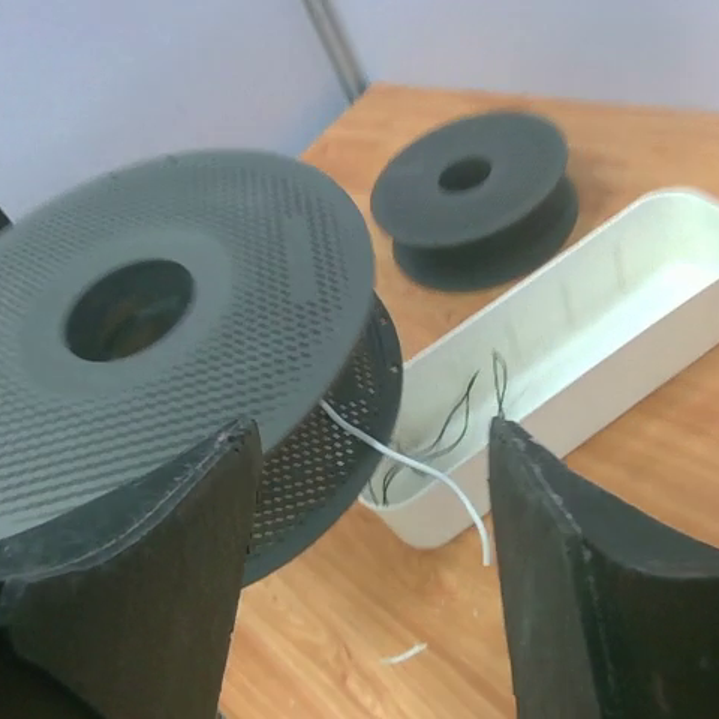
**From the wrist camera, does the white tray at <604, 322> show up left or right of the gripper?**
right

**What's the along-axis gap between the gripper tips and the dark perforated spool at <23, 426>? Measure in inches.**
1.6

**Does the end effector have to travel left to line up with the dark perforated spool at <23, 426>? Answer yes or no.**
Yes

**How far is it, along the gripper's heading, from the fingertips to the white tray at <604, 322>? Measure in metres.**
0.284

